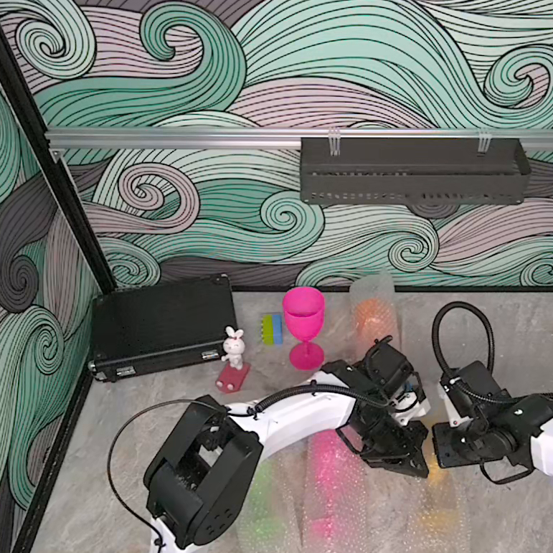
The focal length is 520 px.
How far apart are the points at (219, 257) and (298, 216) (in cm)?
22.9
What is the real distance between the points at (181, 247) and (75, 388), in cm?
37.9
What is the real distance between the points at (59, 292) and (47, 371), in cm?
16.6
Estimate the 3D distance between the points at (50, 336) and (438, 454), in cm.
78.3
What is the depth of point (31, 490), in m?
0.965
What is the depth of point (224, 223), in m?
1.156
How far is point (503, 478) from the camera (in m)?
0.711
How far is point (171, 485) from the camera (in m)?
0.528
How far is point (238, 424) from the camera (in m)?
0.536
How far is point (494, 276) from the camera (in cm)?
125.6
